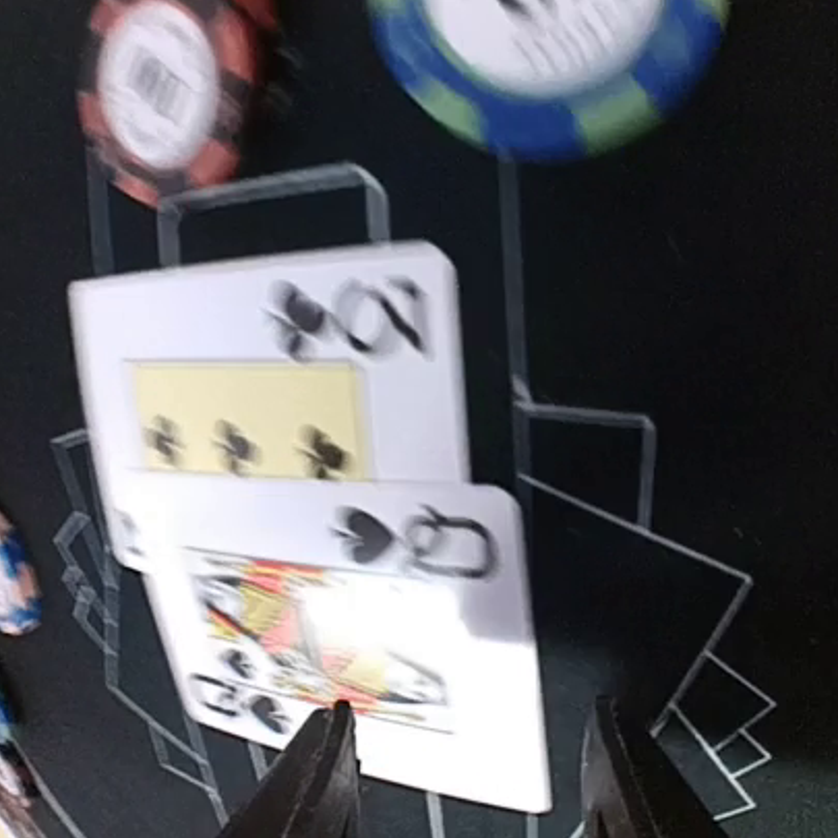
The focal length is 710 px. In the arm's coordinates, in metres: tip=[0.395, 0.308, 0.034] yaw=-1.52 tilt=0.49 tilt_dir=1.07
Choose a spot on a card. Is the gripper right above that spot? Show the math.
Card: pixel (311, 594)
Where the gripper would land: (509, 688)
Gap right in the image ≈ -0.037 m
Gap up in the image ≈ 0.009 m
Image right, in the arm's axes = (cos(yaw), sin(yaw)) = (cos(-1.52), sin(-1.52)) = (0.051, -0.999)
Image up, in the arm's axes = (-sin(yaw), cos(yaw)) = (0.999, 0.051)
Move = gap right · image right + gap up · image up = -0.037 · (0.051, -0.999) + 0.009 · (0.999, 0.051) = (0.007, 0.037) m
New position = tip + move = (0.395, 0.308) + (0.007, 0.037) = (0.402, 0.345) m
Length of the move = √(0.007² + 0.037²) = 0.038 m
Lined up (within 0.02 m)? 0.038 ≥ 0.02, so no
